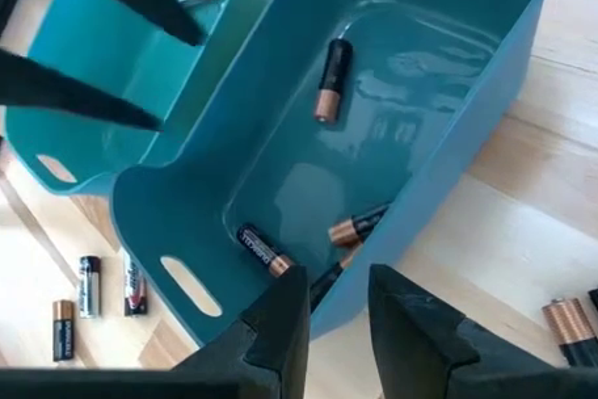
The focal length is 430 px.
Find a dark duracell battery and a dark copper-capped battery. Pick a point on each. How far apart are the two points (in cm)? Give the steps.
Dark duracell battery: pixel (580, 345), depth: about 16.5 cm
Dark copper-capped battery: pixel (340, 51), depth: about 25.1 cm
Gap across the image: about 16.9 cm
Depth gap = 25.1 - 16.5 = 8.6 cm
Distance = sqrt(gap across the image^2 + depth gap^2) = sqrt(16.9^2 + 8.6^2) = 19.0 cm
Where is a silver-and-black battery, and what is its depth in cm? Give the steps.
Position in the image: (89, 261)
Opposite edges: (89, 256), (89, 316)
Size in the image = 316 - 256 = 60 px
True size: about 4.8 cm
Depth = focal length * true size / size in the image = 430 * 4.8 / 60 = 34.4 cm
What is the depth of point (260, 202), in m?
0.271
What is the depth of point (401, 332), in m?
0.080
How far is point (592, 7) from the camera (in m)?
0.196
